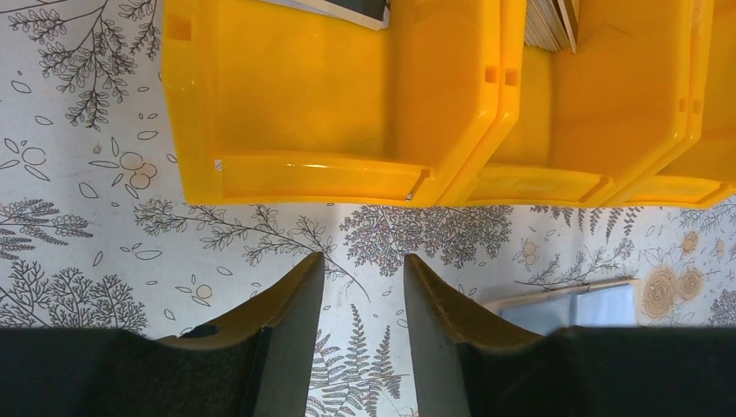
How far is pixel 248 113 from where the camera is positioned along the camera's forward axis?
190 millimetres

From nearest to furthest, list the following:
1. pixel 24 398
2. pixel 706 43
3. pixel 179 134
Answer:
pixel 24 398 < pixel 179 134 < pixel 706 43

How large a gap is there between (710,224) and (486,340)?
394 mm

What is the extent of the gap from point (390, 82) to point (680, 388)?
0.203 metres

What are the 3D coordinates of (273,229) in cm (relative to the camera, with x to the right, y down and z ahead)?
(-5.1, 0.9, 19.9)

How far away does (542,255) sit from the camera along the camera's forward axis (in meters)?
0.267

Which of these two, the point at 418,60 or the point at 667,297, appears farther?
the point at 667,297

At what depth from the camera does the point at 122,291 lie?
0.580 ft

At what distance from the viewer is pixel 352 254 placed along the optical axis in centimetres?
21.6

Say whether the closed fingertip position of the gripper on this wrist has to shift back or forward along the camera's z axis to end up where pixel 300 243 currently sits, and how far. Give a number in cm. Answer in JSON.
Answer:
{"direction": "forward", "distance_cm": 5.6}

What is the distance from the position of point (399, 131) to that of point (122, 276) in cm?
15.8

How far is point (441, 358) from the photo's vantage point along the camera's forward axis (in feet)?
0.244

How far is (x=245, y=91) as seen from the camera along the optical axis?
189 millimetres

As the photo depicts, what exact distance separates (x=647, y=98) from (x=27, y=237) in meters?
0.311

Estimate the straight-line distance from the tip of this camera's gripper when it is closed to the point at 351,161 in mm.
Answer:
50

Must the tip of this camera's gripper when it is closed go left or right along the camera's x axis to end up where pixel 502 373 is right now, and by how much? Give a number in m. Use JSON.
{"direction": "right", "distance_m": 0.019}

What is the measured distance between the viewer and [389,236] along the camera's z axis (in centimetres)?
22.4

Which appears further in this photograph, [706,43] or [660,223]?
[660,223]

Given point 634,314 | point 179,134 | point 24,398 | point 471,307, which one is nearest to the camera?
point 24,398

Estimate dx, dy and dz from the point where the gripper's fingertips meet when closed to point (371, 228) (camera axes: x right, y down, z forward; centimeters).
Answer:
(0.3, -1.0, 7.0)

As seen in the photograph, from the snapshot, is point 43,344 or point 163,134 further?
point 163,134

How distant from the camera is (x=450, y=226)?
0.780ft

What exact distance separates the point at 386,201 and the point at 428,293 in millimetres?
93

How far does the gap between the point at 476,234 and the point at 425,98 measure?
0.339ft

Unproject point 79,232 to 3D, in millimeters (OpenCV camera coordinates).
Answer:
(-133, 9, 169)

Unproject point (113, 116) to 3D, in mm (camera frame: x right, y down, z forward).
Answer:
(-118, -44, 170)

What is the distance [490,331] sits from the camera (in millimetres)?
73
